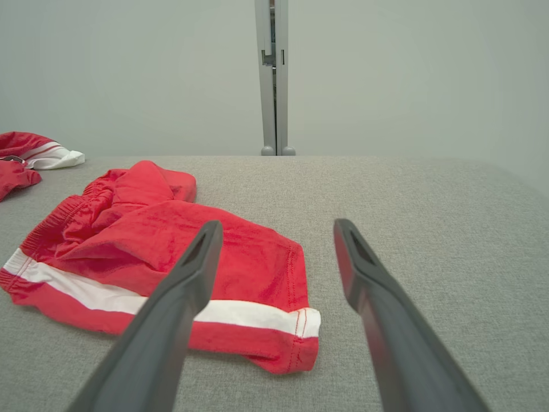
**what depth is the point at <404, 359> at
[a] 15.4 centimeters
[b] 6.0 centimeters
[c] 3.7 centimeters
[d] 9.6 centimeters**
b

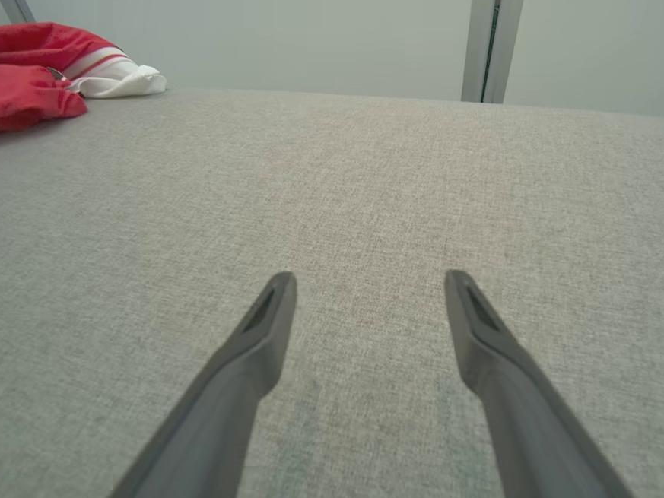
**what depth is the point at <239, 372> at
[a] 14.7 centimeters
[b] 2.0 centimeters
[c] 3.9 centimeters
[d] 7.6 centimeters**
d

